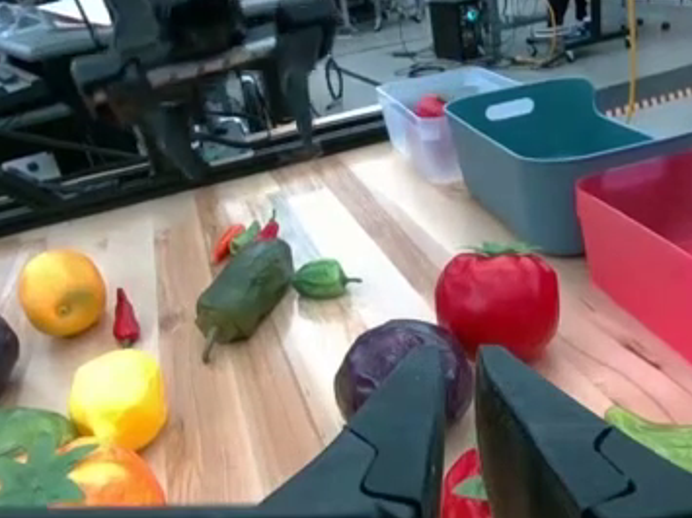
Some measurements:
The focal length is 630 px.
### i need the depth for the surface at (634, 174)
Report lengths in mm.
402

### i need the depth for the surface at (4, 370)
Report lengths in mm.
412

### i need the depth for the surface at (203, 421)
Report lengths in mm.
356

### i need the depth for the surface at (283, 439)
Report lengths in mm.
331

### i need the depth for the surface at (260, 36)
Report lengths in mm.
450

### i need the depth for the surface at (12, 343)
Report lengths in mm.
420

